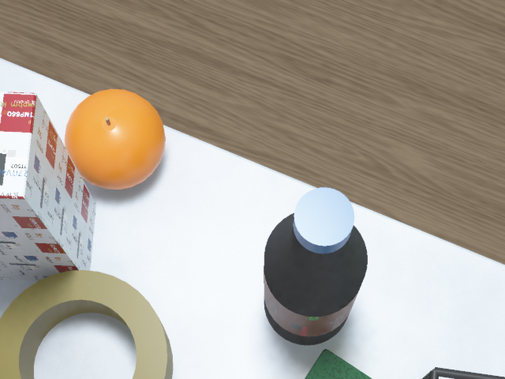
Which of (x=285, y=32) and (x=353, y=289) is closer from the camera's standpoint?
(x=353, y=289)

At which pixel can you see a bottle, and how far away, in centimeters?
(313, 268), 58.9 centimeters

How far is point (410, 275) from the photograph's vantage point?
77.1cm

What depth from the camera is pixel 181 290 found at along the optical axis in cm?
76.9

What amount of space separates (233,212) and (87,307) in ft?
0.406

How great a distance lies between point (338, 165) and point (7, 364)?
1.099 m

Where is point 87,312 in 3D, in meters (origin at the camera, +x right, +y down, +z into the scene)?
(-0.114, 0.085, 0.761)

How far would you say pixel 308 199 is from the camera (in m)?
0.547

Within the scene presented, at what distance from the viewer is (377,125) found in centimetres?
177.2

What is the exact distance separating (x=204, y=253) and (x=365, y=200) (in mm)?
984

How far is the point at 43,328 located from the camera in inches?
29.31

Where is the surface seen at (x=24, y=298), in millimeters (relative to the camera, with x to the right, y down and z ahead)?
(-149, 71, 718)

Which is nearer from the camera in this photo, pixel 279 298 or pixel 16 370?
pixel 279 298

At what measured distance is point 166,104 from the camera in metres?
1.786

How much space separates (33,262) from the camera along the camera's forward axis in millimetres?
713

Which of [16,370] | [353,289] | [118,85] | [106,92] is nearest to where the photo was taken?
[353,289]

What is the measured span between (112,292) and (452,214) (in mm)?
1089

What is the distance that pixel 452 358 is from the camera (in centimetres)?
75.4
